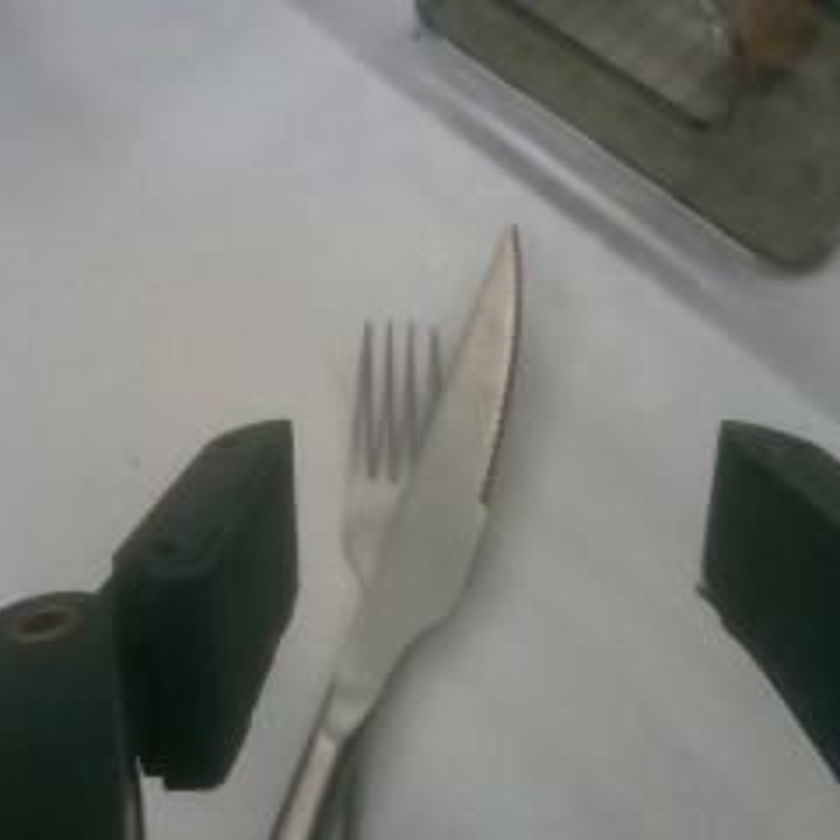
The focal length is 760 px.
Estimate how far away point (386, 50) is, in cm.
24.5
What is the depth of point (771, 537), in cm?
8.0
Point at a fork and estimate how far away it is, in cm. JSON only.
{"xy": [390, 425], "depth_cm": 20.1}
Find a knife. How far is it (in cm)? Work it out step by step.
Pixel: (414, 586)
Opposite edges: (391, 532), (469, 562)
Size in the image = √((469 − 391)² + (562 − 532)²) = 84 px
True size ≈ 1.9 cm
Distance = focal length × true size ÷ size in the image = 760 × 1.9 ÷ 84 = 17.2 cm
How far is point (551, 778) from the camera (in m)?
0.17
